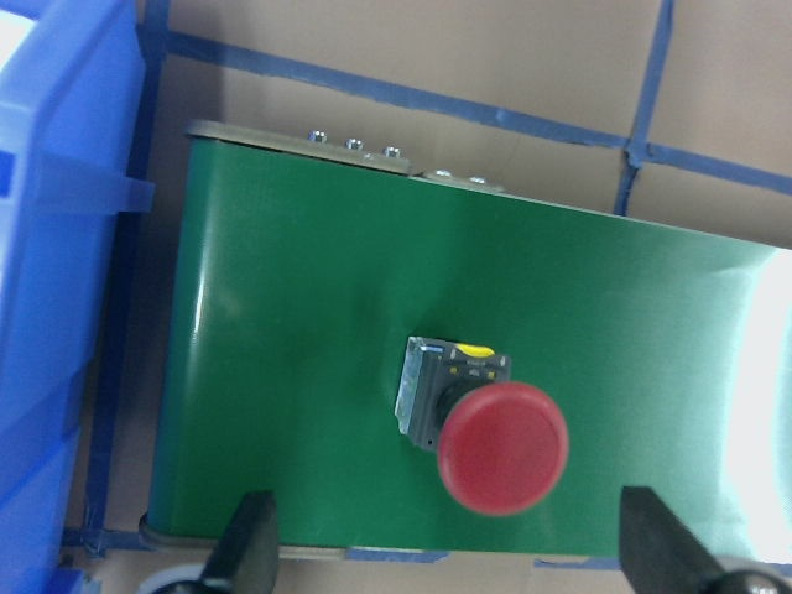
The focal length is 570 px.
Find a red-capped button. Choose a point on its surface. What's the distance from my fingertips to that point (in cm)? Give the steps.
Where the fingertips would meet: pixel (443, 505), depth ≈ 16.0 cm
Red-capped button: pixel (504, 438), depth ≈ 17.7 cm
Ahead = object depth − fingertip depth = 17.7 − 16.0 = 1.7 cm
Right of the fingertips ≈ 2.0 cm
Down from the fingertips ≈ -1.4 cm
Total distance = √(ahead² + right² + down²) = √(1.7² + 2.0² + (-1.4)²) = 3.0 cm
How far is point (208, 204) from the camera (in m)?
0.203
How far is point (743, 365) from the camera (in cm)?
26.1
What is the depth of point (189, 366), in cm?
20.8
